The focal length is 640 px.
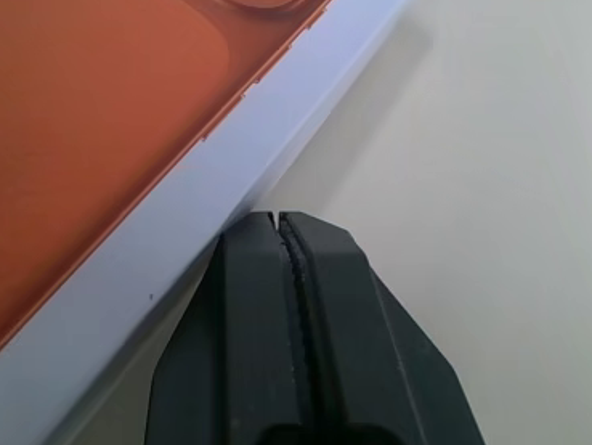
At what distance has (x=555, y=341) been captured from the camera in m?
0.130

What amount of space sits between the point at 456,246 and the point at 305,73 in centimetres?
5.2

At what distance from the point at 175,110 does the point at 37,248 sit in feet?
0.091

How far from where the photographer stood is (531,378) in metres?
0.123

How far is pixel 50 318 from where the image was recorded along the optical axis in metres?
0.070

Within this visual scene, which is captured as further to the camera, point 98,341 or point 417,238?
point 417,238

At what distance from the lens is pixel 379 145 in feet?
0.429

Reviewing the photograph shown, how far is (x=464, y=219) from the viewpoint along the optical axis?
5.28 inches

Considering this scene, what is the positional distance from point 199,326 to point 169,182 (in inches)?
0.92

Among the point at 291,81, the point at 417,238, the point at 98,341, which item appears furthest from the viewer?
the point at 417,238

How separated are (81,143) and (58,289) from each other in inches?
0.82

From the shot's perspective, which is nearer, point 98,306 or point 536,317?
point 98,306

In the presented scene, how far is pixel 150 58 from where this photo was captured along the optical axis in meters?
0.091

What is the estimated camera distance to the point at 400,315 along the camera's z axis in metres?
0.071

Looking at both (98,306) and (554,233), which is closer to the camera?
(98,306)

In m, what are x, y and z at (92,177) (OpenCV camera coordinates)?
(-0.026, -0.006, 0.079)

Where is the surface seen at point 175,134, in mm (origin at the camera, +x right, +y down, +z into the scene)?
(-17, -12, 85)

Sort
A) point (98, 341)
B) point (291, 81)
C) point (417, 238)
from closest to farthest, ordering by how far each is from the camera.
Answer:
point (98, 341) < point (291, 81) < point (417, 238)

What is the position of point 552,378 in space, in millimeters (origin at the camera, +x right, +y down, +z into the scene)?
(47, 29, 125)

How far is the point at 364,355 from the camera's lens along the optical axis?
64 millimetres

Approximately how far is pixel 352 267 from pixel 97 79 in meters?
0.045

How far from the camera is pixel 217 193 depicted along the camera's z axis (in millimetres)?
82

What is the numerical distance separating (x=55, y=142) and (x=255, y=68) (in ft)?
0.106
